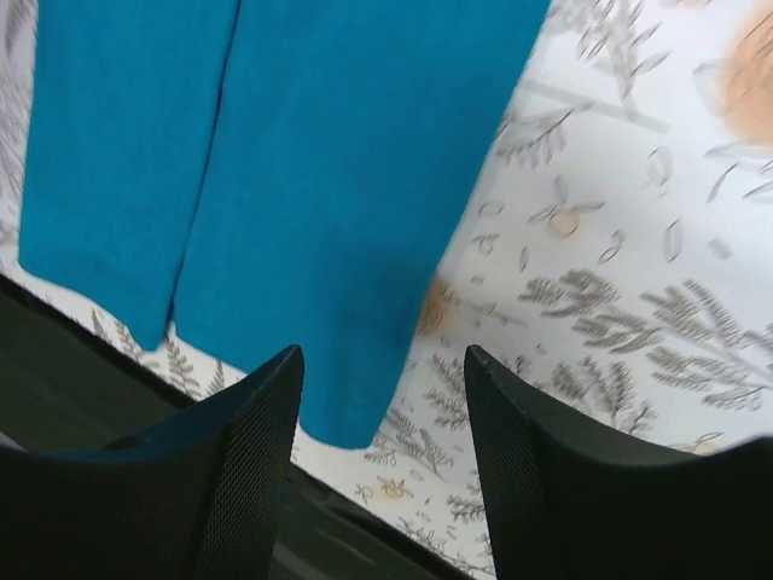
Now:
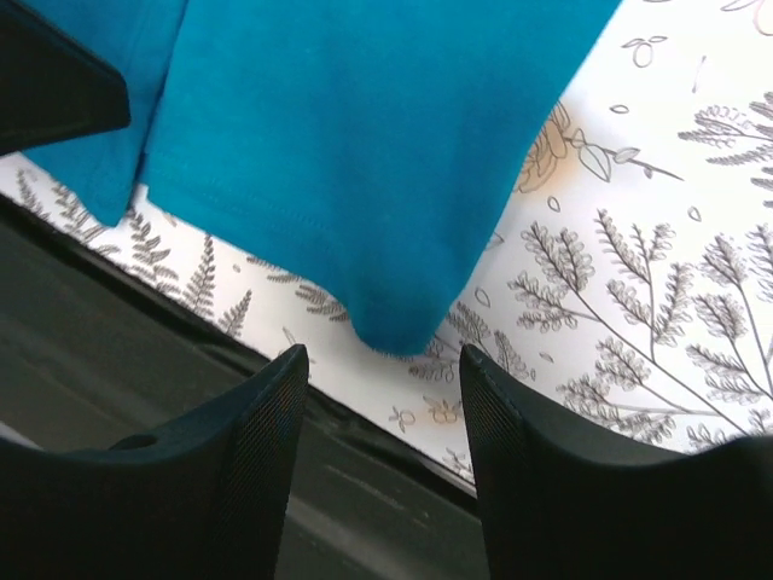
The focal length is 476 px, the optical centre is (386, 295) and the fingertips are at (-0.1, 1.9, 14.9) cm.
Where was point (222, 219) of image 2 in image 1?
[225, 348]
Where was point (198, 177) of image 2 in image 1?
[208, 321]
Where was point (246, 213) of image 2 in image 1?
[241, 346]
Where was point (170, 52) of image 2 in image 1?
[186, 243]
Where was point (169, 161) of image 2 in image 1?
[188, 310]
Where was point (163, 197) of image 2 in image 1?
[186, 333]
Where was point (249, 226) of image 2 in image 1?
[244, 355]
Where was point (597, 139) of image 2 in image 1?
[466, 299]
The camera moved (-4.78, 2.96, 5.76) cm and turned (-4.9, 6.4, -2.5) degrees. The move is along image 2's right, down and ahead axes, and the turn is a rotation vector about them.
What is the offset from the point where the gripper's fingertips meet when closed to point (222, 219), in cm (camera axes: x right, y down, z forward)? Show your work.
Match in image 1: (225, 348)
Lens distortion: small
Corrected for the turn = (225, 348) rotated by (4.9, -6.4, 2.5) degrees = (163, 300)
Parallax in y = 300 - 219 = 81 px
Pixels from centre = 300 - 295 = 5 px
Depth = (focal length * move down - pixels from centre * move ahead) / parallax = (476 * 2.96 - 5 * 5.76) / 81 = (1408.96 - 28.8) / 81 = 1380.16 / 81 = 17.0 cm
Right of the camera = (x - centre x) * depth / focal length = (222 - 386) * 17.0 / 476 = -5.9 cm
Down from the camera = (y - centre y) * depth / focal length = (219 - 295) * 17.0 / 476 = -2.7 cm
Offset = (right, down, depth) - fingertips = (-5.9, -2.7, 17.0) - (-0.1, 1.9, 14.9) = (-5.8, -4.6, 2.1) cm
Would the fingertips close on that exact spot? no
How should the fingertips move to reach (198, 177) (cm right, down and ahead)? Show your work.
Match in image 1: (208, 321)
Lens distortion: small
Corrected for the turn = (208, 321) rotated by (4.9, -6.4, 2.5) degrees = (144, 271)
Parallax in y = 271 - 177 = 94 px
Pixels from centre = 271 - 295 = -24 px
Depth = (focal length * move down - pixels from centre * move ahead) / parallax = (476 * 2.96 - (-24) * 5.76) / 94 = (1408.96 - (-138.24)) / 94 = 1547.2 / 94 = 16.5 cm
Right of the camera = (x - centre x) * depth / focal length = (198 - 386) * 16.5 / 476 = -6.5 cm
Down from the camera = (y - centre y) * depth / focal length = (177 - 295) * 16.5 / 476 = -4.1 cm
Offset = (right, down, depth) - fingertips = (-6.5, -4.1, 16.5) - (-0.1, 1.9, 14.9) = (-6.4, -6.0, 1.6) cm
Would the fingertips close on that exact spot? no
